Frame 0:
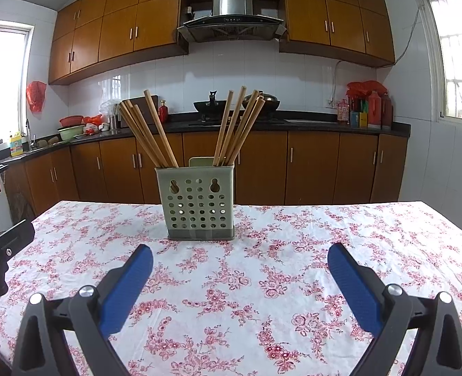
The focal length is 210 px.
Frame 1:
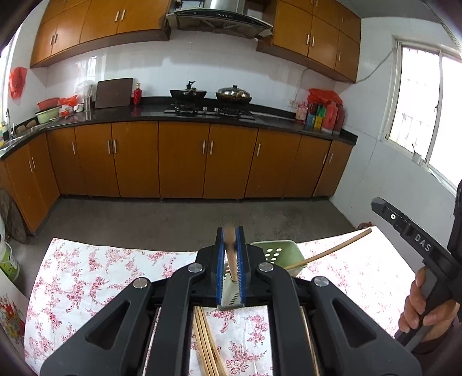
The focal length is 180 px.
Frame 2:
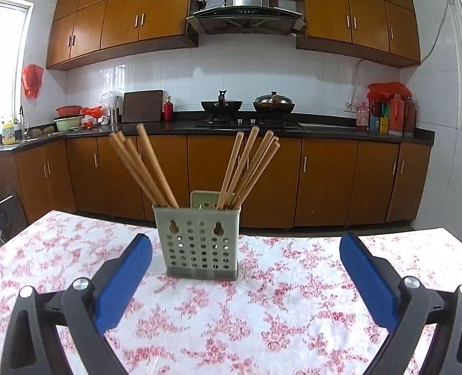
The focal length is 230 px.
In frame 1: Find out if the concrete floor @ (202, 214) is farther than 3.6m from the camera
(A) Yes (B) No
(B)
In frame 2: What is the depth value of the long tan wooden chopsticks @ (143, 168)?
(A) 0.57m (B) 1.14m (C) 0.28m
(C)
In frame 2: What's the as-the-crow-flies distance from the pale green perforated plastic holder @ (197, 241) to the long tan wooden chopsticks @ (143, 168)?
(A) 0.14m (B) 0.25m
(A)
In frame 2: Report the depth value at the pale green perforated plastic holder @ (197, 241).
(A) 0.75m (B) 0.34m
(B)
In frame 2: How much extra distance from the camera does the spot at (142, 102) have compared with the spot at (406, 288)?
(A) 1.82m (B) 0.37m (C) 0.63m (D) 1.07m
(A)
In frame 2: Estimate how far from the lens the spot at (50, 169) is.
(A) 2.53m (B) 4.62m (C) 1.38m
(C)
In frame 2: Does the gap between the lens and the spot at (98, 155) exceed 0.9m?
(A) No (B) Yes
(B)
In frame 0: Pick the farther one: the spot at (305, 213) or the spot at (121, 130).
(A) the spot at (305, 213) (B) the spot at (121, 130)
(B)
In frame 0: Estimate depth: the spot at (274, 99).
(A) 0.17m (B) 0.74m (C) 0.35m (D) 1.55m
(D)
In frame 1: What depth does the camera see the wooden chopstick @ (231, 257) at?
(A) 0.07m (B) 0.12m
(B)
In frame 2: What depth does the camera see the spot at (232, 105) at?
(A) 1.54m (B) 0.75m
(A)
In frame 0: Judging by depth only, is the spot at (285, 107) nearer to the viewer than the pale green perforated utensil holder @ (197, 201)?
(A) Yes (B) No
(B)
